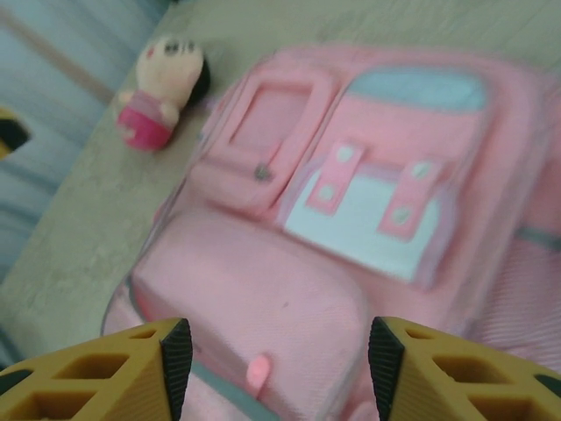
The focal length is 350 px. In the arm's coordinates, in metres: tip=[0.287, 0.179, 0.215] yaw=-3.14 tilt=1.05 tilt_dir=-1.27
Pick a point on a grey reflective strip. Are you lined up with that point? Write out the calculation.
Grey reflective strip: at (550, 241)
Where the gripper would land if lowered vertically: (383, 367)
Gap right in the picture ≈ 0.097 m
Gap up in the picture ≈ 0.064 m
Picture right, in the arm's axes = (cos(yaw), sin(yaw)) = (cos(-3.14), sin(-3.14)) = (-1.000, -0.002)
Picture up, in the arm's axes = (-sin(yaw), cos(yaw)) = (0.002, -1.000)
Move = gap right × picture right + gap up × picture up = 0.097 × (-1.000, -0.002) + 0.064 × (0.002, -1.000) = (-0.097, -0.064) m
Target = tip + move = (0.287, 0.179) + (-0.097, -0.064) = (0.190, 0.115) m
Distance to move = √((-0.097)² + (-0.064)²) = 0.116 m
Lined up (within 0.02 m)? 0.116 ≥ 0.02, so no
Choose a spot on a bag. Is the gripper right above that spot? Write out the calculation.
Bag: at (357, 186)
Where the gripper would land if lowered vertically: (383, 367)
Gap right in the picture ≈ -0.003 m
Gap up in the picture ≈ 0.116 m
Picture right, in the arm's axes = (cos(yaw), sin(yaw)) = (cos(-3.14), sin(-3.14)) = (-1.000, -0.002)
Picture up, in the arm's axes = (-sin(yaw), cos(yaw)) = (0.002, -1.000)
Move = gap right × picture right + gap up × picture up = -0.003 × (-1.000, -0.002) + 0.116 × (0.002, -1.000) = (0.003, -0.116) m
Target = tip + move = (0.287, 0.179) + (0.003, -0.116) = (0.290, 0.063) m
Distance to move = √(0.003² + (-0.116)²) = 0.116 m
Lined up (within 0.02 m)? 0.116 ≥ 0.02, so no
